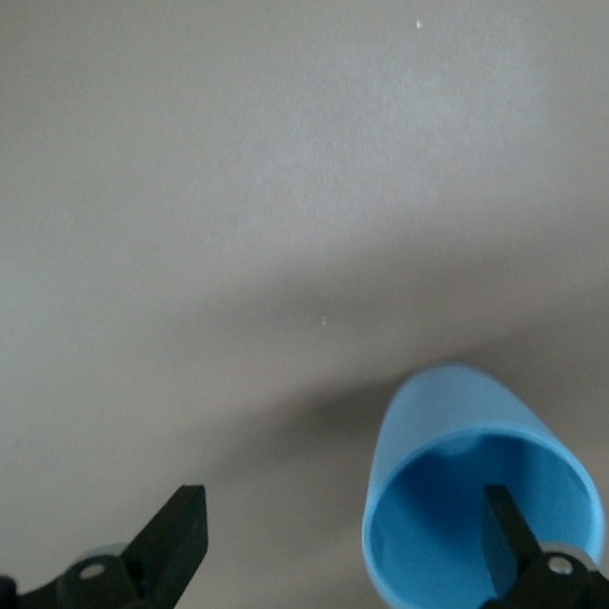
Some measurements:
Estimate the straight-line distance from the gripper tips to the blue cup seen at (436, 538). Give it in inches.
3.3
